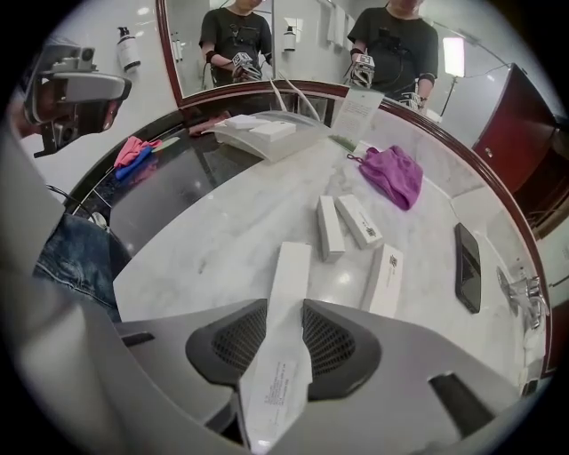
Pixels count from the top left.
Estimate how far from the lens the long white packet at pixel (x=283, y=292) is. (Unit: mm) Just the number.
111
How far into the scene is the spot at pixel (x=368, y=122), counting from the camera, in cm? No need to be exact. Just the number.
21
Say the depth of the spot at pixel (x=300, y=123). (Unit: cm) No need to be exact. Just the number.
25
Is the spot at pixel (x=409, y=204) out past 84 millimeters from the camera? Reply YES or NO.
YES
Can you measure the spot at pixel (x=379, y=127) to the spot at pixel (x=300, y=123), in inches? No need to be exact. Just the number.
8
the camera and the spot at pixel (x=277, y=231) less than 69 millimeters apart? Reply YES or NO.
NO
